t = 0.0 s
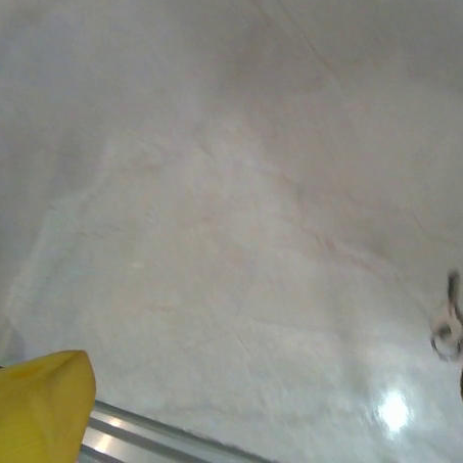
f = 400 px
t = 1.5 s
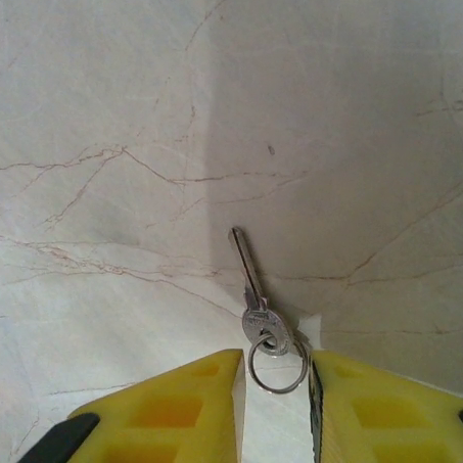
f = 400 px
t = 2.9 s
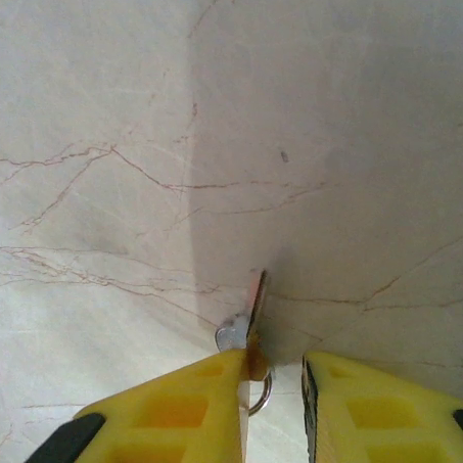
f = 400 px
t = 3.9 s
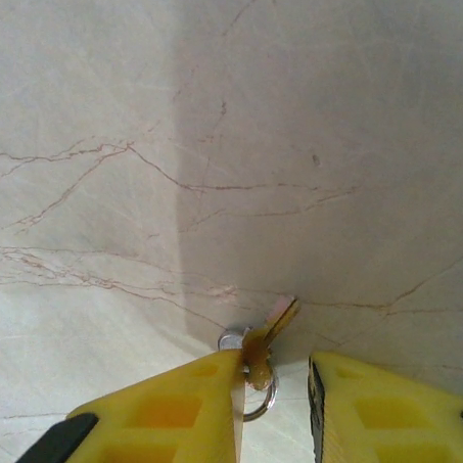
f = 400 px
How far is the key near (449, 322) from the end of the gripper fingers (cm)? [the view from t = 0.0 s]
About 14.0 centimetres from the key near (449, 322).
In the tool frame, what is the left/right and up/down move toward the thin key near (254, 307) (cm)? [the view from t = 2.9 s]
That's 0.5 centimetres left and 1.5 centimetres up.
